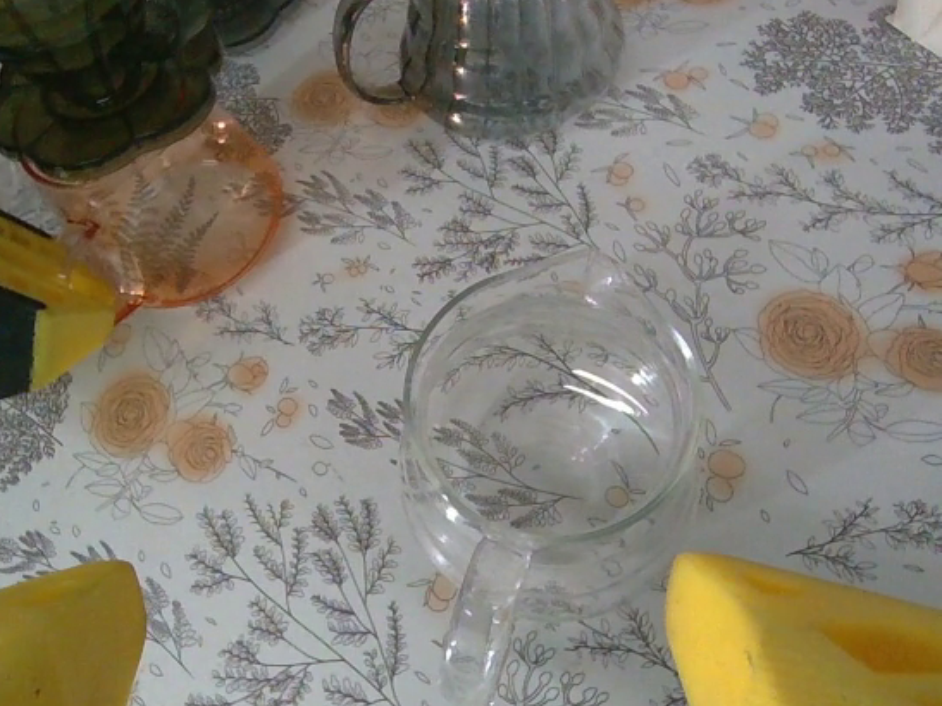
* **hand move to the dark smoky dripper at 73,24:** Left: 3.9 inches, up: 2.8 inches, forward: 6.2 inches.
